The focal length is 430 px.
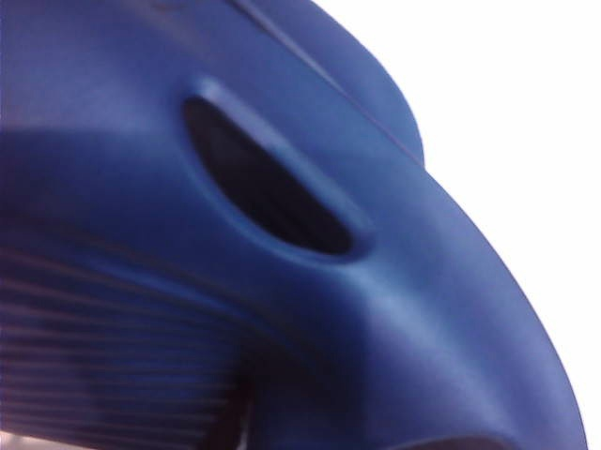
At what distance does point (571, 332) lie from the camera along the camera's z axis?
18.7 centimetres
